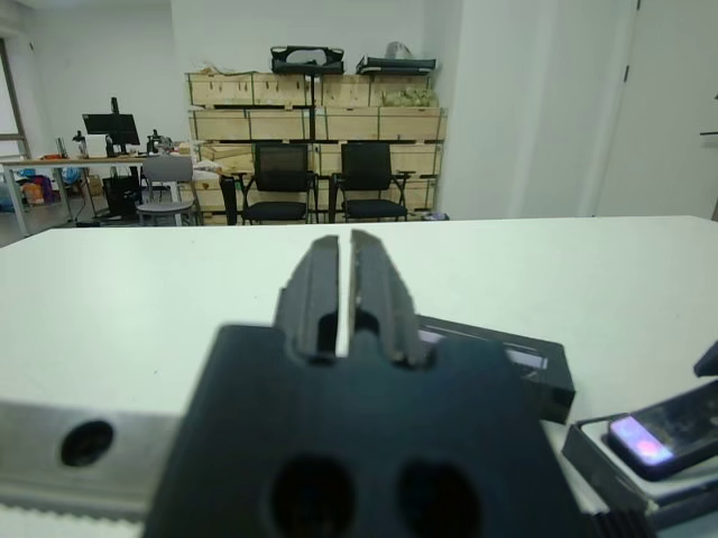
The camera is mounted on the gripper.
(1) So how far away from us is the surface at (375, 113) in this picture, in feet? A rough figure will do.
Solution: 8 feet.
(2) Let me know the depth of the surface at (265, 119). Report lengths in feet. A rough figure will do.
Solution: 8 feet.
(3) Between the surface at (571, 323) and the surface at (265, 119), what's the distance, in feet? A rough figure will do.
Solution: 9 feet.
